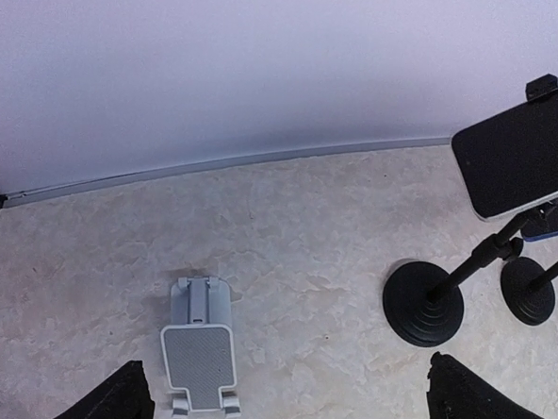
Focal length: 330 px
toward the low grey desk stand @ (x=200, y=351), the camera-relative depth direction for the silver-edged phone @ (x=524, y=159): farther
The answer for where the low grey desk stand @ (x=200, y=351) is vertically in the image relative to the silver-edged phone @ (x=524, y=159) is down.
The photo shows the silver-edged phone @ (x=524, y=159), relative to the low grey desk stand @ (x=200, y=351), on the right.
